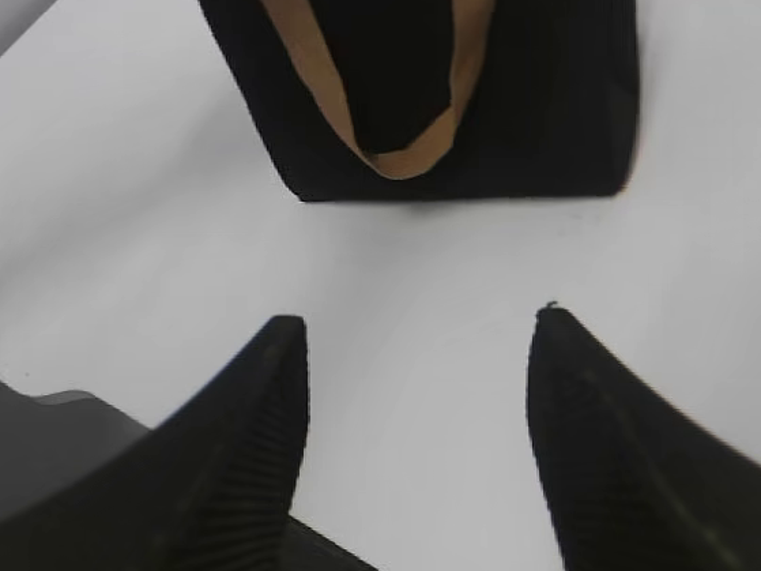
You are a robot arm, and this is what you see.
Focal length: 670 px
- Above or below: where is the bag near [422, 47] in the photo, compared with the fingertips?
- above
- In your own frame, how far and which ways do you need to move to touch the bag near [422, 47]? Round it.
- 1cm to the right, 1cm up, 29cm forward
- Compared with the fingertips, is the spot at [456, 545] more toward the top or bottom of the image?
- bottom
